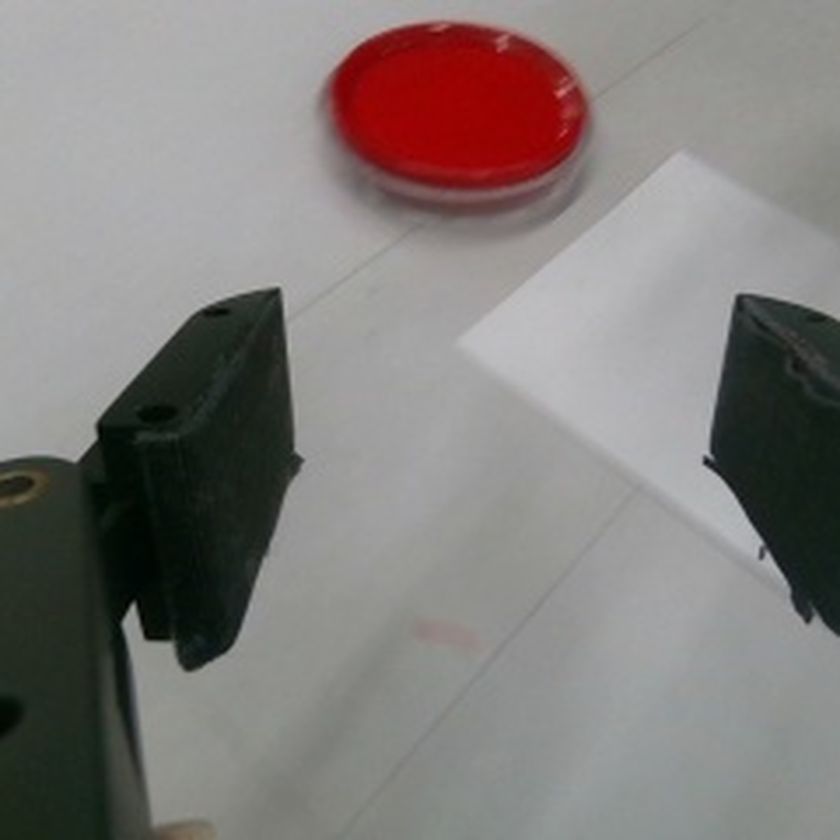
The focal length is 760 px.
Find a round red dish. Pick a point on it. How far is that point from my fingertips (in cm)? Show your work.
Where the fingertips would meet: pixel (488, 387), depth ≈ 10.8 cm
Round red dish: pixel (456, 99), depth ≈ 22.5 cm
Ahead = object depth - fingertip depth = 22.5 - 10.8 = 11.7 cm
Right of the fingertips ≈ -0.4 cm
Down from the fingertips ≈ -9.0 cm
Total distance = √(ahead² + right² + down²) = √(11.7² + (-0.4)² + (-9.0)²) = 14.8 cm
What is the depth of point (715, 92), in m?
0.26
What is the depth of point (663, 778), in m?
0.14
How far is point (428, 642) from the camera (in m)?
0.15
